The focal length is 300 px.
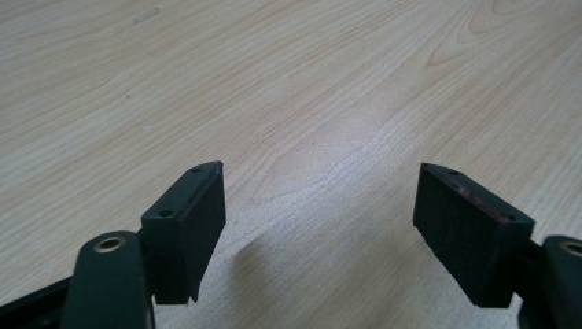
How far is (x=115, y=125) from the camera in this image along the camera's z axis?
158 mm

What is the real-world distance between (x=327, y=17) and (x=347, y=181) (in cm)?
13.4

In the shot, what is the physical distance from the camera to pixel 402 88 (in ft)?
0.530

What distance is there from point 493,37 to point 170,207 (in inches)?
8.28

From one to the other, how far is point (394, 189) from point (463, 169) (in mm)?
34

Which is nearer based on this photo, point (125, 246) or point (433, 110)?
point (125, 246)

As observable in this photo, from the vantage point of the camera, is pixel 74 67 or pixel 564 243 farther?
pixel 74 67

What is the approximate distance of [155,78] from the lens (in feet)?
0.584

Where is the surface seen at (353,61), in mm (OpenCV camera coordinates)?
(37, -62, 177)

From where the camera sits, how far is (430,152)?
0.448ft

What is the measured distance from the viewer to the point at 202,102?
16.4 cm

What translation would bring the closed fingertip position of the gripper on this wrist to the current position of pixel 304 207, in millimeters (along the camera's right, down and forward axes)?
(-4, 10, 11)

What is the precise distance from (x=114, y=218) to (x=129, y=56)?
0.388ft

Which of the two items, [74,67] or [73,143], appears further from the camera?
[74,67]

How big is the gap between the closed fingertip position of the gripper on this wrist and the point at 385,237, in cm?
3.4

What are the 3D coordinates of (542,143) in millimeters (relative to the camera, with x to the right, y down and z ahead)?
(116, -10, 136)

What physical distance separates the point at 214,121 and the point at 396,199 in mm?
97

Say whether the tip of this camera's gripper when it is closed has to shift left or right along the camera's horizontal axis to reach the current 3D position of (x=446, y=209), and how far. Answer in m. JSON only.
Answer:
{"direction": "right", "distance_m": 0.033}

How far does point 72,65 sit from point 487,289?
0.243 m

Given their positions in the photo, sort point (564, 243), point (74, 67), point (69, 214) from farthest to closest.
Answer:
point (74, 67), point (69, 214), point (564, 243)

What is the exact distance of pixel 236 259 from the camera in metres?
0.114

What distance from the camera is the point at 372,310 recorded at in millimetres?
102

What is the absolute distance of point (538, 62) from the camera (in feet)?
0.548

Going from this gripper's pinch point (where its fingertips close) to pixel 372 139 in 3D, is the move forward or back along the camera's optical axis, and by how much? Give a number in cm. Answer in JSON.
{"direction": "forward", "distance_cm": 3.0}

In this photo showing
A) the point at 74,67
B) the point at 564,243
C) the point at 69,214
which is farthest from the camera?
the point at 74,67

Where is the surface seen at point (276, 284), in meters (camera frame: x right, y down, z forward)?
(-0.005, 0.044, 0.108)

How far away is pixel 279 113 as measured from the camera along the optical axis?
156 millimetres
